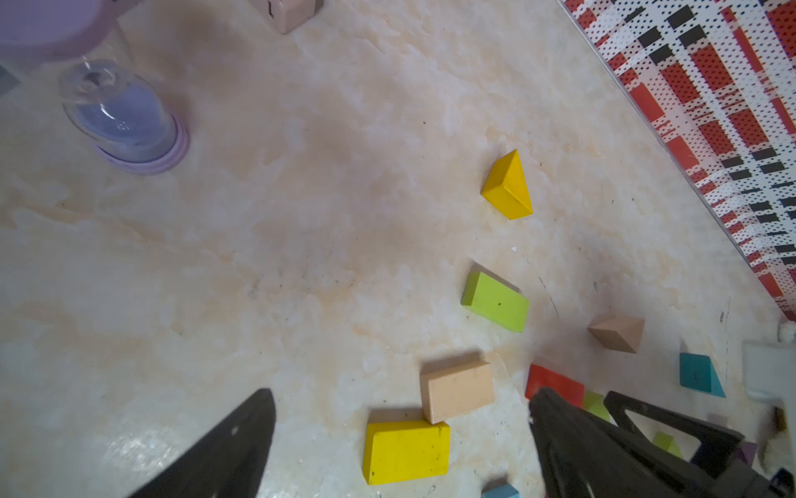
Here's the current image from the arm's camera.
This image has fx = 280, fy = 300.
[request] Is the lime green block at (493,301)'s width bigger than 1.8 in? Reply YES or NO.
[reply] NO
